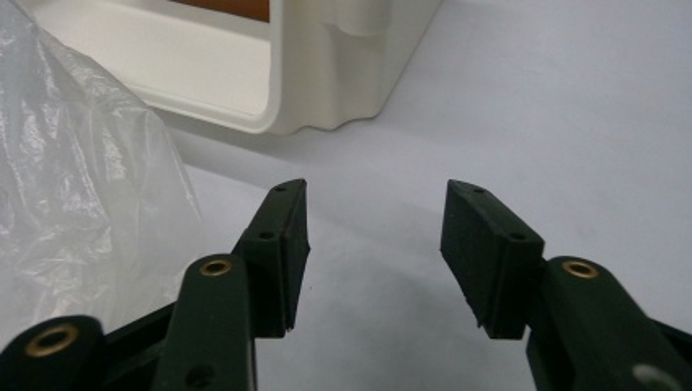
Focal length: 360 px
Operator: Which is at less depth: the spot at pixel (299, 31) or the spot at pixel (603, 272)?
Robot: the spot at pixel (603, 272)
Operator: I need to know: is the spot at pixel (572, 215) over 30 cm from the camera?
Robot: no
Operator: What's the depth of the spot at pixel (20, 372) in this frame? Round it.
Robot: 5 cm
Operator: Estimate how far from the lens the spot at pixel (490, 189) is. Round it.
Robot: 14 cm
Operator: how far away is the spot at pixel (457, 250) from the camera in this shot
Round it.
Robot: 9 cm
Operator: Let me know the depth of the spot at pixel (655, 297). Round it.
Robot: 11 cm
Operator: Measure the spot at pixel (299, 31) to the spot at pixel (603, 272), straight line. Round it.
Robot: 11 cm
